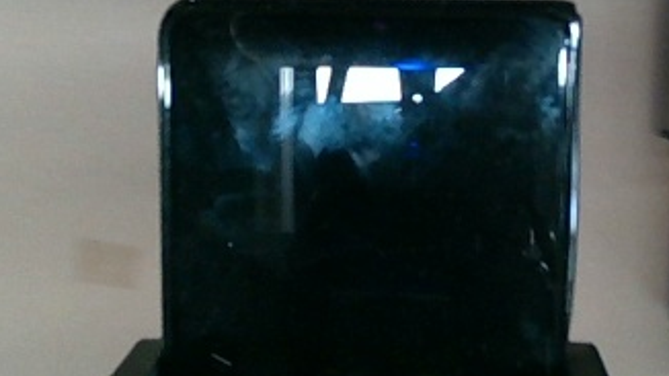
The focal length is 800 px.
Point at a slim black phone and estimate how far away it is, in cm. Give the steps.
Location: (370, 155)
Edges: (166, 282), (570, 288)
Apparent size = √((570 - 166)² + (288 - 282)²) = 404 px
Physical size ≈ 7.0 cm
Depth = focal length · physical size / apparent size = 800 · 7.0 / 404 = 13.9 cm
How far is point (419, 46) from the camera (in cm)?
13.3
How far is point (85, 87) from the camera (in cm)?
37.1
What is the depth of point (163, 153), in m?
0.138
